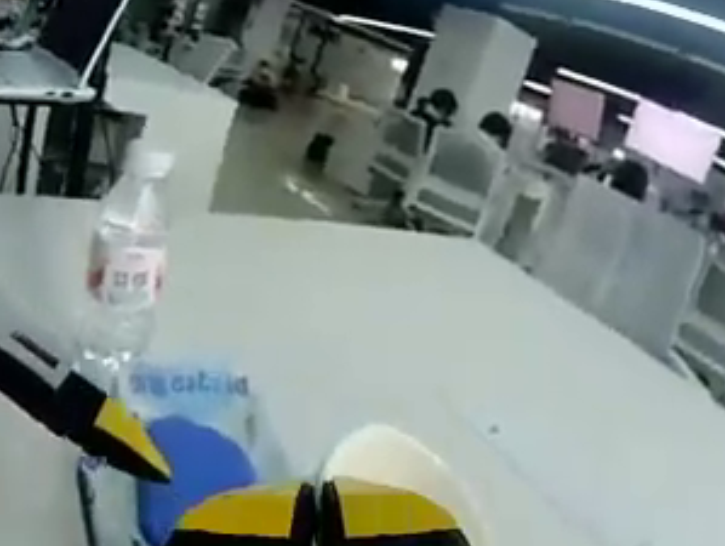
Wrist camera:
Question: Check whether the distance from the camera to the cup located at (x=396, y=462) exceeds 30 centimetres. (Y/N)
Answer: N

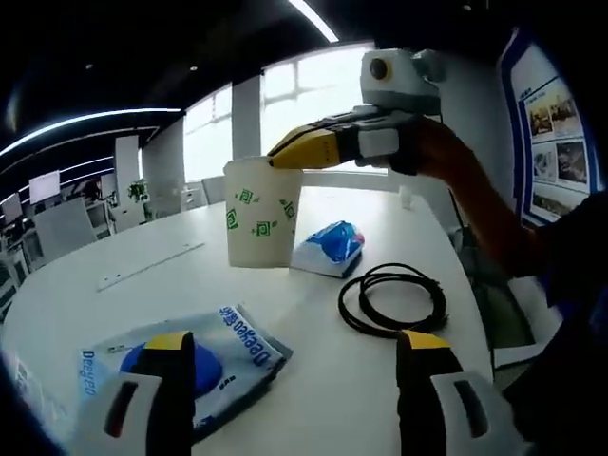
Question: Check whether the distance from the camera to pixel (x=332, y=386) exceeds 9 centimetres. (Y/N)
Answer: Y

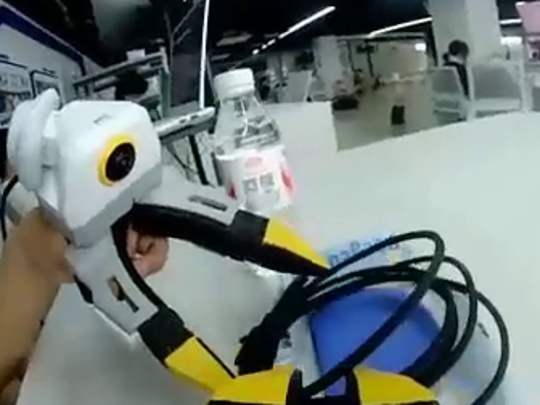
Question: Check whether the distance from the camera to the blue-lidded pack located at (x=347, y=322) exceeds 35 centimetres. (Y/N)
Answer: N

